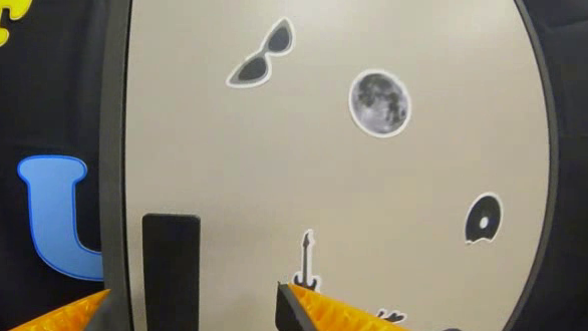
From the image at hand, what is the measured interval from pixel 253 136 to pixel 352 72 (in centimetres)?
8.3

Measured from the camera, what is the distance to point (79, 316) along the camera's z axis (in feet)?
0.316

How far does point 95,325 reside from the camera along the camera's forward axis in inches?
3.73

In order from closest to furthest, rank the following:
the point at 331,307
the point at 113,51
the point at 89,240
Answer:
1. the point at 331,307
2. the point at 113,51
3. the point at 89,240

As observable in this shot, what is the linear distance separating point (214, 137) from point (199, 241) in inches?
2.90

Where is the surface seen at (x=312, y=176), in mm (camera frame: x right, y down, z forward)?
(12, 7, 203)

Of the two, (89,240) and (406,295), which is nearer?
(406,295)

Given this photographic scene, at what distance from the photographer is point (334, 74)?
205mm

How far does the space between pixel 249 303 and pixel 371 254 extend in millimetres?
89

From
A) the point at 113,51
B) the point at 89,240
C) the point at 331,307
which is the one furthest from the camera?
the point at 89,240

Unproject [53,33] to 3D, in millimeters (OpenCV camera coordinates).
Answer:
(-489, -323, 486)

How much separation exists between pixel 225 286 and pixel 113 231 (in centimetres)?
8.4

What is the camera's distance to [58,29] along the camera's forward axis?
0.490 m

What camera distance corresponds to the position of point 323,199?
204mm

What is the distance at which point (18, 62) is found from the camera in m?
0.453

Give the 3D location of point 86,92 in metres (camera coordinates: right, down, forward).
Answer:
(-0.394, -0.161, 0.514)

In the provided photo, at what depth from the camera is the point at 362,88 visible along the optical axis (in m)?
0.208

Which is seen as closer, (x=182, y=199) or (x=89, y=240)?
(x=182, y=199)

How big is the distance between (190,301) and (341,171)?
5.33 inches

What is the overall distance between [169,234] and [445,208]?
19.2cm

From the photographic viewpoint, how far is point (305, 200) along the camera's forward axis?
202 millimetres

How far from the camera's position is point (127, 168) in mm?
184

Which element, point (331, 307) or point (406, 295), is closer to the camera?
point (331, 307)
